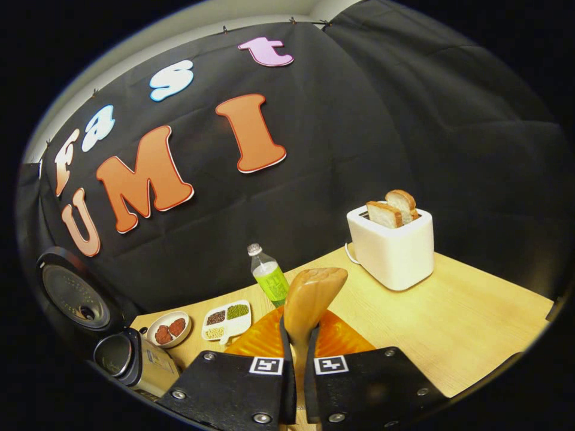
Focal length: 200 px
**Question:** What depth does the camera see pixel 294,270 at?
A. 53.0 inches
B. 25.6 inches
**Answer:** B.

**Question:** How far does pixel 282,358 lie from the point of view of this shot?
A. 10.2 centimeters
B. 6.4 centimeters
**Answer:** B.

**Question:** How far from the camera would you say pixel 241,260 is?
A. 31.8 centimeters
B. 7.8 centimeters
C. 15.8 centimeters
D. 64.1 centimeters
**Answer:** D.

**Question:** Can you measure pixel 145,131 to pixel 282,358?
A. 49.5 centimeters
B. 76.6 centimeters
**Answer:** B.

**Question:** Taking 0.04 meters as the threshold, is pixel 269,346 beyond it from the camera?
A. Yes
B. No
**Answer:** A.

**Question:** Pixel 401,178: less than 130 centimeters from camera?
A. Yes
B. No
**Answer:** A.

